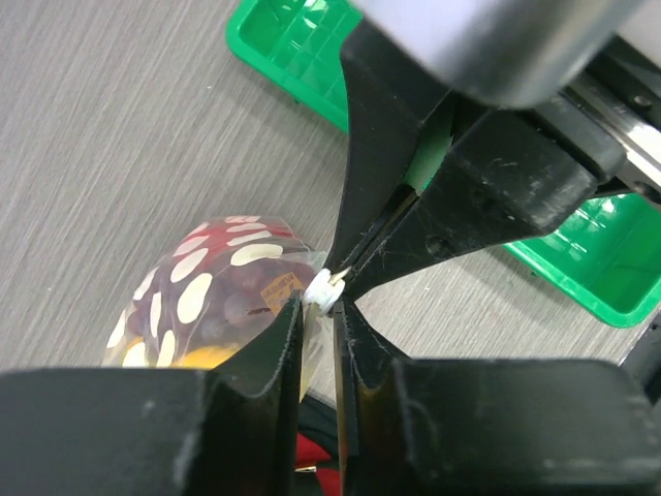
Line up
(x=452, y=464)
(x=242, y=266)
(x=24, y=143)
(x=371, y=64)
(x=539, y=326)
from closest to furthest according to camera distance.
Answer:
(x=452, y=464) → (x=371, y=64) → (x=242, y=266) → (x=539, y=326) → (x=24, y=143)

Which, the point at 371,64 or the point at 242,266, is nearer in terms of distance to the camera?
the point at 371,64

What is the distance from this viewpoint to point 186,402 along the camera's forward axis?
0.106 feet

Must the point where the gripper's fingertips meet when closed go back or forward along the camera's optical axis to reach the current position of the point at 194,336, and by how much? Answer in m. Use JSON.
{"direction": "forward", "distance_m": 0.057}

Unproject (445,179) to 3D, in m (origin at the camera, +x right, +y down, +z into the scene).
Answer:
(0.023, -0.014, 0.081)

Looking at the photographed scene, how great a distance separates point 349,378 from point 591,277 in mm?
337

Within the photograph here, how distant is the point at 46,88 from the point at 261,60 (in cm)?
23.2

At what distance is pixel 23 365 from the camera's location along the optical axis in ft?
1.291

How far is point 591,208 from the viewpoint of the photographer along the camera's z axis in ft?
1.108

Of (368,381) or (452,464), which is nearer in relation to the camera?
(452,464)

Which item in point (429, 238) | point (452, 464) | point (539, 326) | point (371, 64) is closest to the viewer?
point (452, 464)

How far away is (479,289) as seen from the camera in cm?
35.3

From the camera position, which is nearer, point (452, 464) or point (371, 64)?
point (452, 464)

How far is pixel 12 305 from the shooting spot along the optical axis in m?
0.392

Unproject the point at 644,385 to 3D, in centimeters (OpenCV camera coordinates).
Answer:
(27.6, 11.9, 35.3)

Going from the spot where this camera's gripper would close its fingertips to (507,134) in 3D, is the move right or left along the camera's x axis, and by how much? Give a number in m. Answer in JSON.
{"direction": "right", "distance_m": 0.033}

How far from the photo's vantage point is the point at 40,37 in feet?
1.237

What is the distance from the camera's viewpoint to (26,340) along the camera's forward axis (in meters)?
0.392

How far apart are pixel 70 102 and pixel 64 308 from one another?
0.195 meters

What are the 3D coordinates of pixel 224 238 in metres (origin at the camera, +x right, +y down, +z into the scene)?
(-0.070, -0.008, 0.266)

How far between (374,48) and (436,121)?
0.018 m

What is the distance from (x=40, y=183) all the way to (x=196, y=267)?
260 mm

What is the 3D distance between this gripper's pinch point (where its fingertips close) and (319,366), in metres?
0.237

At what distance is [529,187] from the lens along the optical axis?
67mm

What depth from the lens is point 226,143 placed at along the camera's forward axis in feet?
1.202

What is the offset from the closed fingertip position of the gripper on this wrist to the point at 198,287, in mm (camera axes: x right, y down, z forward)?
(-68, 2, 69)

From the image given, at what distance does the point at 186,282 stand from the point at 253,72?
0.727ft
